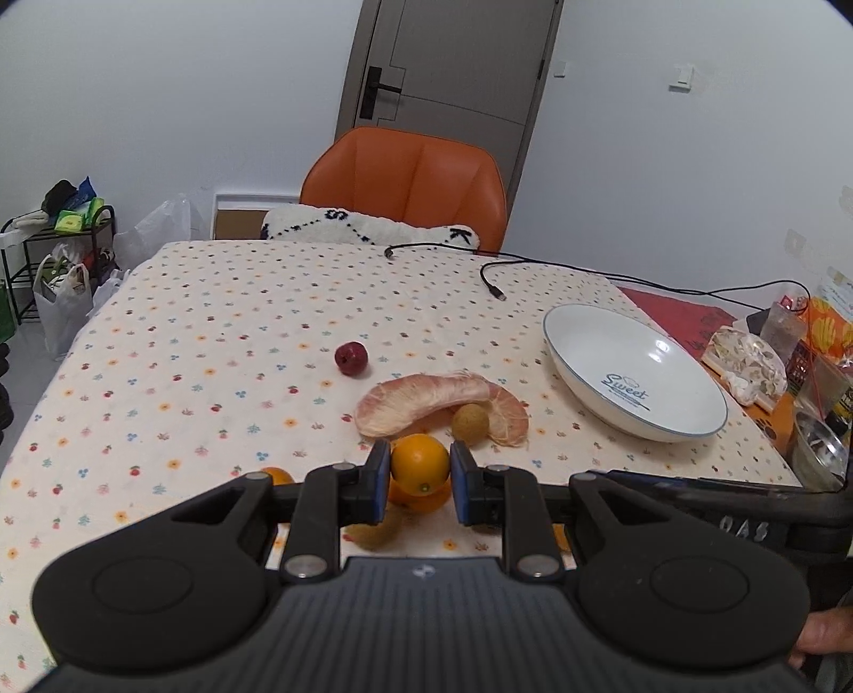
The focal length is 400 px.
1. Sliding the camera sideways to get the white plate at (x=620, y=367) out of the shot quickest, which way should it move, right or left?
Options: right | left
left
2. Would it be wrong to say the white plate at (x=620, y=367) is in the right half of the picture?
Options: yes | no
no
